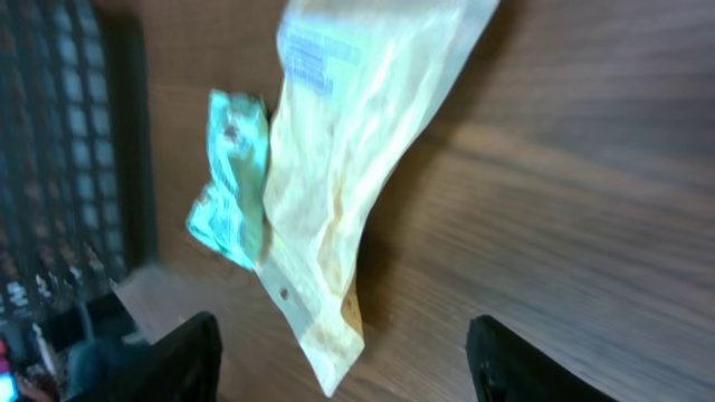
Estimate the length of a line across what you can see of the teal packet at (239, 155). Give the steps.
Physical size ≈ 12.2 cm
Edges: (221, 253), (250, 96)
Apparent size = sqrt((250 - 221)^2 + (253 - 96)^2) = 160 px
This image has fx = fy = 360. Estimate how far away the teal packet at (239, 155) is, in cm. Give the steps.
Depth = focal length * physical size / apparent size = 360 * 12.2 / 160 = 27.4 cm
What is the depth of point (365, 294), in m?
0.231
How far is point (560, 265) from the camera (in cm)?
14.9
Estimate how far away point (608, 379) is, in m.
0.144
